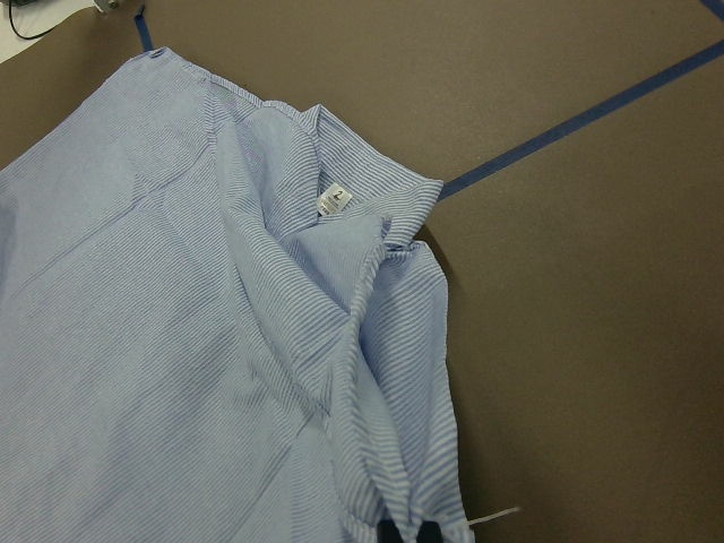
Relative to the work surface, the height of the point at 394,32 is 0.000 meters.
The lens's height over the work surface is 0.312 meters.
